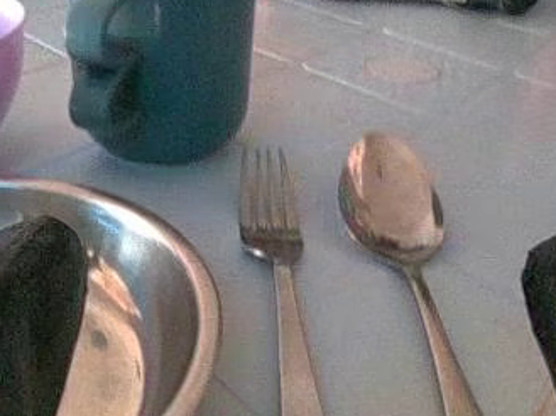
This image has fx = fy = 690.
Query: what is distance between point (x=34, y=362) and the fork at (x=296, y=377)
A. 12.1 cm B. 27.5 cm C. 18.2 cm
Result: A
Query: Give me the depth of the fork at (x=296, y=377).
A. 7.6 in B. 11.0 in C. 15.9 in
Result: A
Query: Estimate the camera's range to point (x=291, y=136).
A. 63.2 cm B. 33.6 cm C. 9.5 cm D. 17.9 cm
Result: B
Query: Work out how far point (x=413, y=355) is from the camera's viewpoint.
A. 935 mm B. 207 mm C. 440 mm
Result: B
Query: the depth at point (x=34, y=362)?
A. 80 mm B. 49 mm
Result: A
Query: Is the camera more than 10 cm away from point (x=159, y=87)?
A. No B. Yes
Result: B
